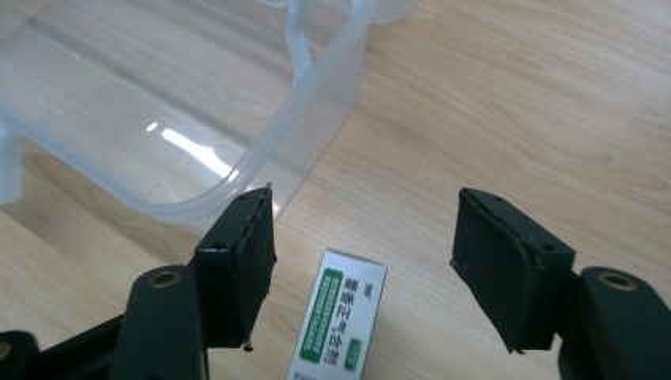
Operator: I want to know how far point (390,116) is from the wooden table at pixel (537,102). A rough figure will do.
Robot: Approx. 126 mm.
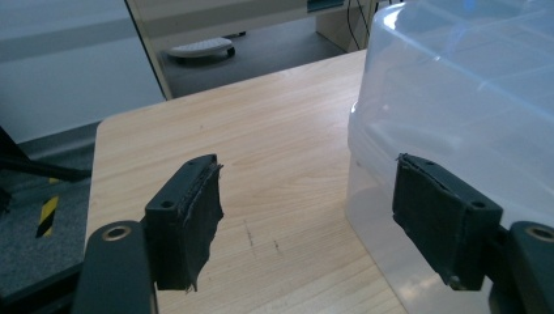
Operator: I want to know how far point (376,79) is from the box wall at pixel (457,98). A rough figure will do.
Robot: Approx. 49 mm.
